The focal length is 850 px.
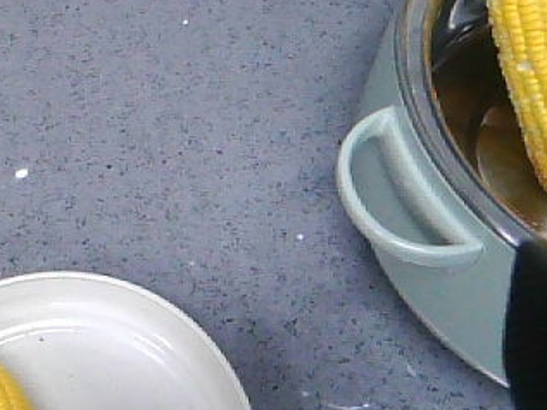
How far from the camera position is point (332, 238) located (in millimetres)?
476

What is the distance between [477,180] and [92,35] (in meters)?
0.284

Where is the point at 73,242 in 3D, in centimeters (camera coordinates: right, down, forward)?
(-10.8, 2.0, 46.4)

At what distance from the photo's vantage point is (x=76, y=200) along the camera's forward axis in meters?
0.475

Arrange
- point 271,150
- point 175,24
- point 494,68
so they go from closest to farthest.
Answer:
point 494,68 < point 271,150 < point 175,24

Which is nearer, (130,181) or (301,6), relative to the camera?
(130,181)

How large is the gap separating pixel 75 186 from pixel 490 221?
0.241 m

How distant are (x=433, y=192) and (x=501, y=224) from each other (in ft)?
0.101

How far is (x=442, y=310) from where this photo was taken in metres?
0.400

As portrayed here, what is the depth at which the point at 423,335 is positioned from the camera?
17.93 inches

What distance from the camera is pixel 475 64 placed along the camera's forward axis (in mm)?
456

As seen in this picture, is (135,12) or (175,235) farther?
(135,12)

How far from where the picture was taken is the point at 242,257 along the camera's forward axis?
18.37 inches

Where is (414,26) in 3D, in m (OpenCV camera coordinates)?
(0.063, -0.080, 0.381)

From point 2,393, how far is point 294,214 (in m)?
0.178

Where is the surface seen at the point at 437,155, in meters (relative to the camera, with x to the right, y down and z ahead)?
(0.066, -0.020, 0.349)

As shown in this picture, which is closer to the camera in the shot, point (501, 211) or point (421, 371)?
point (501, 211)

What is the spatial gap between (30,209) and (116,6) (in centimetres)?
15.2

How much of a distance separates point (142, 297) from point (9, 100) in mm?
163

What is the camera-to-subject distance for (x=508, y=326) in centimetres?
12.7

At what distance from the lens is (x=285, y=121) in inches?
20.02

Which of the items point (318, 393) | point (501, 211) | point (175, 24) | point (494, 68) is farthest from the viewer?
point (175, 24)

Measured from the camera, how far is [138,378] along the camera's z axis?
42.4 centimetres
